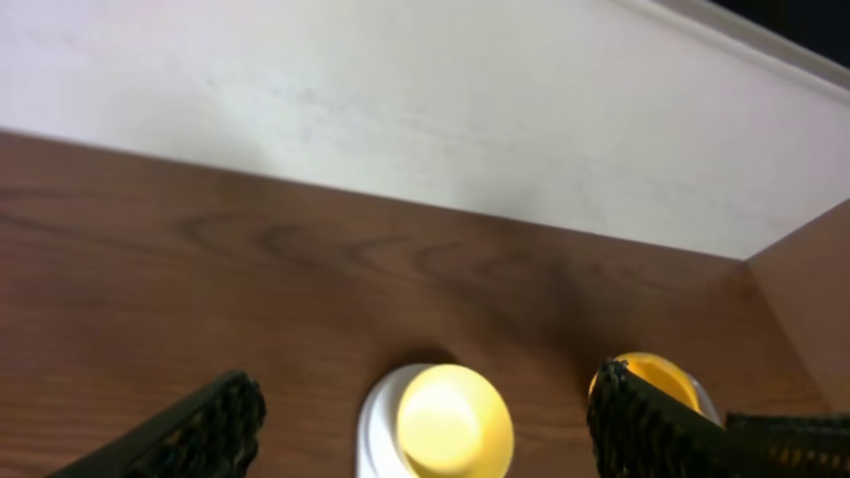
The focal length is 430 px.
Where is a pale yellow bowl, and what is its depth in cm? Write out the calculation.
Position in the image: (456, 429)
Edge pixels: (397, 421), (510, 421)
Span in pixels = 510 - 397 = 113 px
Real span ≈ 11.2 cm
Depth = focal length × real span / span in pixels = 430 × 11.2 / 113 = 42.6 cm
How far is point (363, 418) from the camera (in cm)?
43.3
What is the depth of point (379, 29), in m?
0.445
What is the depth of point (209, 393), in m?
0.078
